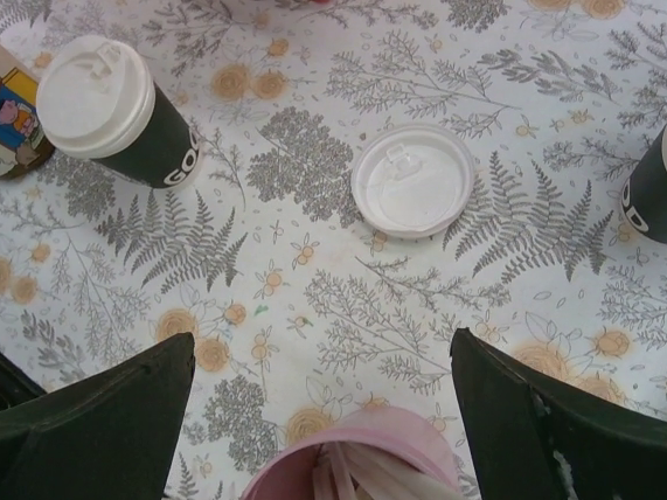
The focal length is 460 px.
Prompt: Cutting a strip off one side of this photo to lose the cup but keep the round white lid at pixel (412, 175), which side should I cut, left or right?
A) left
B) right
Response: A) left

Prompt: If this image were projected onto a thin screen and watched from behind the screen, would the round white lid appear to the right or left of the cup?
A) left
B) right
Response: A) left

